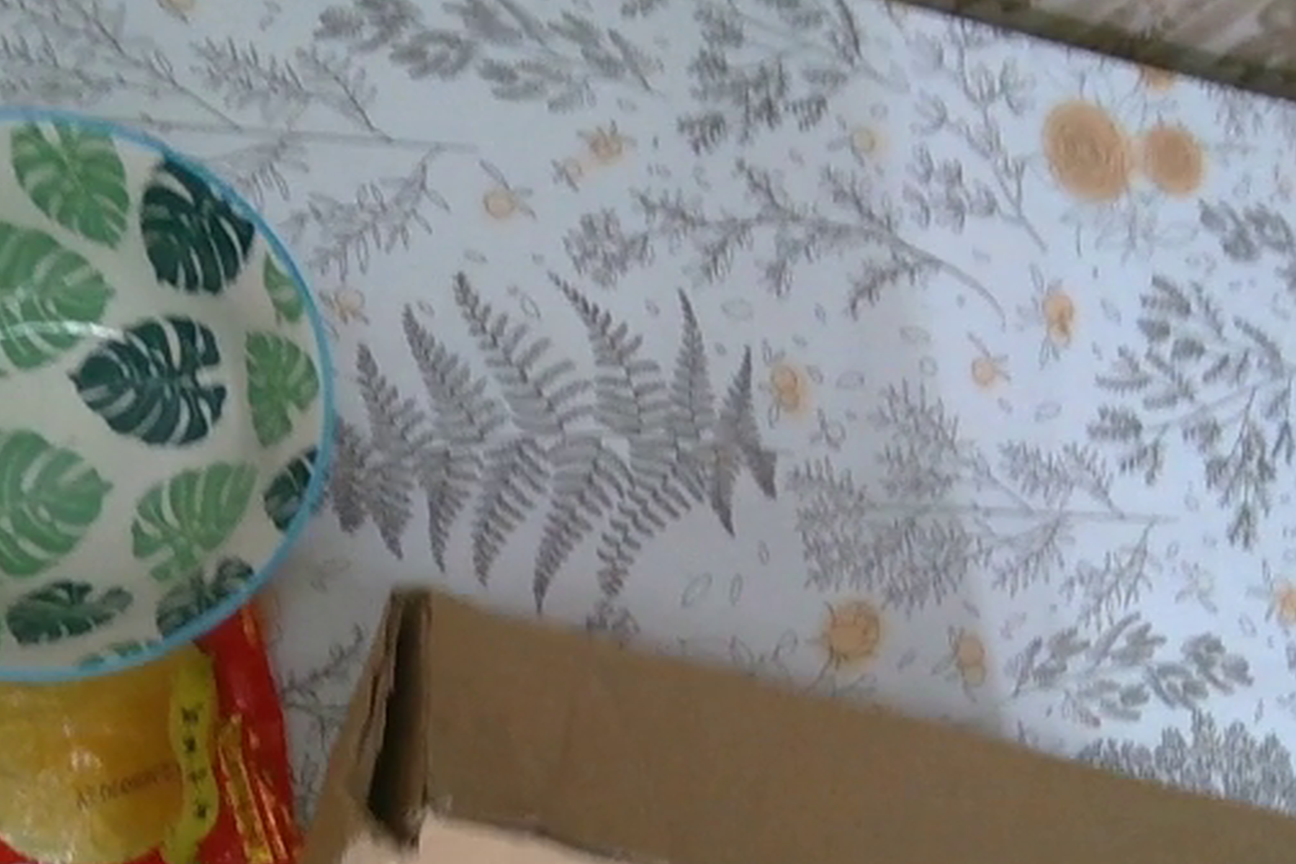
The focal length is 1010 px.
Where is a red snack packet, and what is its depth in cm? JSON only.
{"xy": [124, 790], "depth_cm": 23.9}
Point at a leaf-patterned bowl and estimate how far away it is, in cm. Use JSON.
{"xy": [21, 399], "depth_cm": 25.1}
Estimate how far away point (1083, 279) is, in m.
0.362
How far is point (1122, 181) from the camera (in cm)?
37.2
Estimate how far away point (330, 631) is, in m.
0.275
